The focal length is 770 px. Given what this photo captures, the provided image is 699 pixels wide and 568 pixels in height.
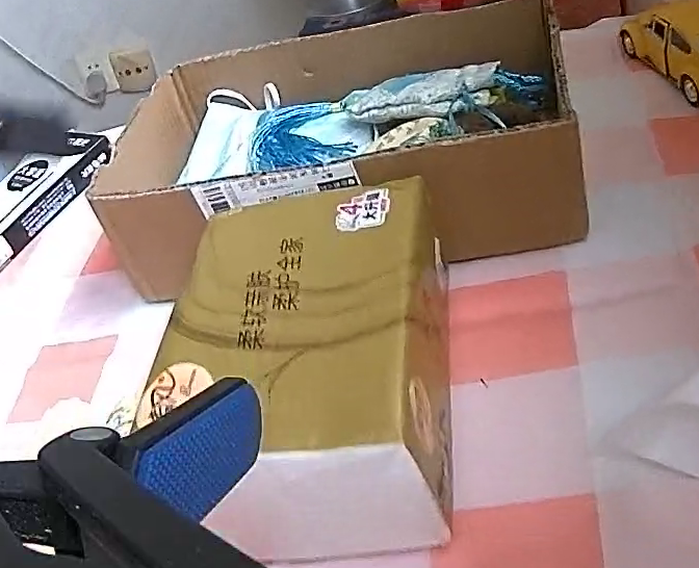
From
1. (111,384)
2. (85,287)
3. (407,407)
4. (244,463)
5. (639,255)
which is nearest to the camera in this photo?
(244,463)

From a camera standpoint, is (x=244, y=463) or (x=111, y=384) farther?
(x=111, y=384)

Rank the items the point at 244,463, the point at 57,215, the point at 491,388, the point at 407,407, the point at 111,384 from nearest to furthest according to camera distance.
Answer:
1. the point at 244,463
2. the point at 407,407
3. the point at 491,388
4. the point at 111,384
5. the point at 57,215

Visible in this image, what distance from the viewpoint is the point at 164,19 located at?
136.9cm

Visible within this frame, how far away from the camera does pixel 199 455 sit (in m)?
0.114

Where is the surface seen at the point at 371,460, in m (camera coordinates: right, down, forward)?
(0.005, 0.049, 0.213)

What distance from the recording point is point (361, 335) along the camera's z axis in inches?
9.52

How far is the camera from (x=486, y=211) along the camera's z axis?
32.2cm

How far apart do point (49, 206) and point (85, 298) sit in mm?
115

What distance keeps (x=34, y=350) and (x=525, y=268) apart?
0.266 m

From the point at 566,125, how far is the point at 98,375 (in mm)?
248

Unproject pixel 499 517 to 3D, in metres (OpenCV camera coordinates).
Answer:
(0.047, 0.077, 0.244)

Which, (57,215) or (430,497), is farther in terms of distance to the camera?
(57,215)

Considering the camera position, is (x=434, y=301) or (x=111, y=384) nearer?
(x=434, y=301)

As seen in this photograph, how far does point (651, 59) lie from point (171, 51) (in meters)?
1.160

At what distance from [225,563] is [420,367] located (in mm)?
180

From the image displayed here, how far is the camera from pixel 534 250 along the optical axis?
1.100 ft

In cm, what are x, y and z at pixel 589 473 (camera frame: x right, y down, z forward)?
(7.7, 6.4, 24.4)

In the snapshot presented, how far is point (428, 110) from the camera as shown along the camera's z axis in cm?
37.1

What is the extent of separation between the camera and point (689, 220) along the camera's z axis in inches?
12.60

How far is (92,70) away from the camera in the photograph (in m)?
1.451

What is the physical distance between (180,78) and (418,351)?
10.91 inches

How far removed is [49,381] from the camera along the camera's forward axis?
1.241 feet
